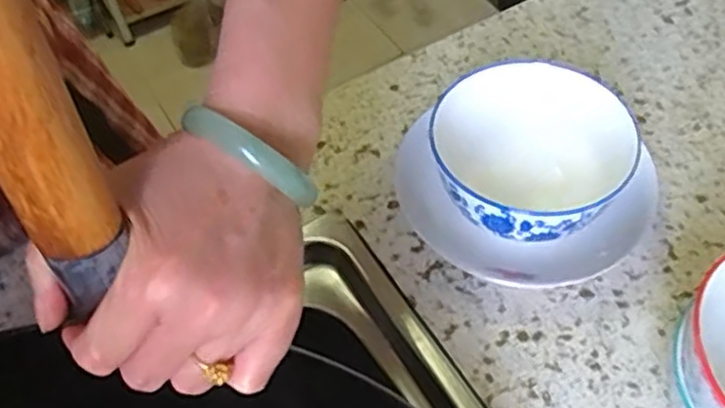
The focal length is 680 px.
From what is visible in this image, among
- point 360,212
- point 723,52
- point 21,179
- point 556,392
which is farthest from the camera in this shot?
point 723,52

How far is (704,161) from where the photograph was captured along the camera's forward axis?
49.4 centimetres

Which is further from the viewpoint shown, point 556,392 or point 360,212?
point 360,212

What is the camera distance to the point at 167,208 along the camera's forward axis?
26.3 cm

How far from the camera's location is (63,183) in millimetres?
222

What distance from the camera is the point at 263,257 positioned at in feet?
0.900

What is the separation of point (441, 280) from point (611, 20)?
300 mm

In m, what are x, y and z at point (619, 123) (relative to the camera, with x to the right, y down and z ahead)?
(0.166, -0.052, 0.440)

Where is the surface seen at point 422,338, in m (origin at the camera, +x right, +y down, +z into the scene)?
(0.037, 0.083, 0.423)

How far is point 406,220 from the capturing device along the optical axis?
477 mm

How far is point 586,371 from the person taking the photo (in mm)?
406

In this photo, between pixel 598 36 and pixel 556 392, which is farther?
pixel 598 36

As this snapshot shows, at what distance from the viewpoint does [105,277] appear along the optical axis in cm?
25.7

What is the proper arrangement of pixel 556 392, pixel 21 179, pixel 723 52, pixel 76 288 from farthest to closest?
1. pixel 723 52
2. pixel 556 392
3. pixel 76 288
4. pixel 21 179

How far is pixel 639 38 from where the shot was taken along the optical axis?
22.62 inches

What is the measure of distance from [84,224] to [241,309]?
2.57 inches

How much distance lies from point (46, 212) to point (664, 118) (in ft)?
1.482

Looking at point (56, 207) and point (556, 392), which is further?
point (556, 392)

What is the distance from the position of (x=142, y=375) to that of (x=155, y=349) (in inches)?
0.61

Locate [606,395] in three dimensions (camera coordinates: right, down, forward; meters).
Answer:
(0.142, 0.112, 0.397)

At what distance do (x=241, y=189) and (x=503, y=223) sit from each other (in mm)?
187

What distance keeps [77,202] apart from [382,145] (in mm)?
317

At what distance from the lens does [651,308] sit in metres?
0.427
